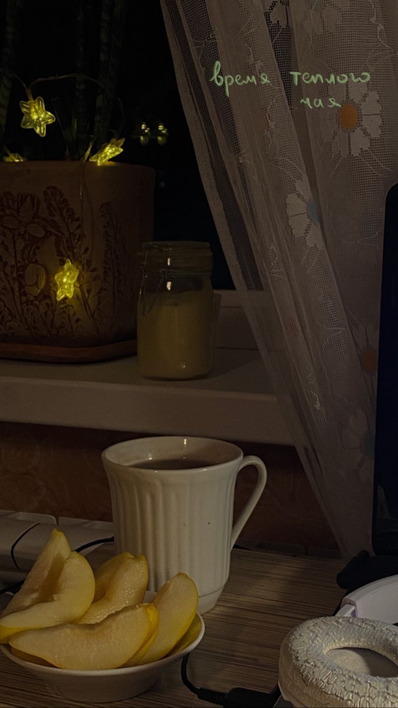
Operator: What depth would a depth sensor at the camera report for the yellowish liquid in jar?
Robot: It's about 42.1 inches away.
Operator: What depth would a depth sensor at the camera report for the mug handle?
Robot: It's about 32.8 inches away.
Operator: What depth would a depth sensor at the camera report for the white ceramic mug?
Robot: It's about 30.5 inches away.
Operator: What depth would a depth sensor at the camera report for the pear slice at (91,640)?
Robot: It's about 27.0 inches away.
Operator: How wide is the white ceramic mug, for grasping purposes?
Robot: Probably around 3.9 inches.
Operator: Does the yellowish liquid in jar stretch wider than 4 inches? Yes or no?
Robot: No
